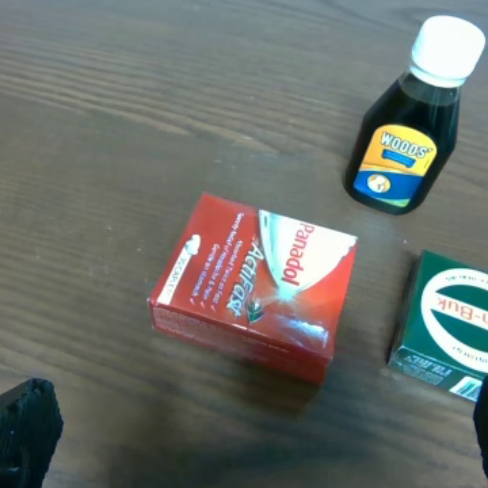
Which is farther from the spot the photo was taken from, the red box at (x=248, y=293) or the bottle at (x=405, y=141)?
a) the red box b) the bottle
b
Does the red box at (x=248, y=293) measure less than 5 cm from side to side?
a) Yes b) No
b
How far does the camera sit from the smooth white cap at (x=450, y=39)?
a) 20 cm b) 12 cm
a
